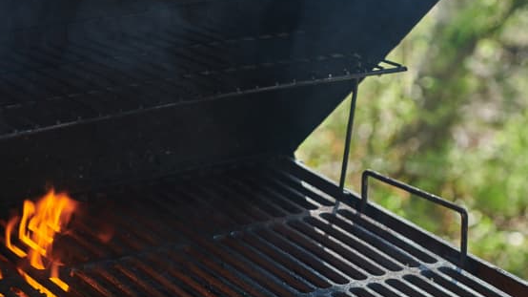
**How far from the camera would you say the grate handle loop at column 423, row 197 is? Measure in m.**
2.09m or so.

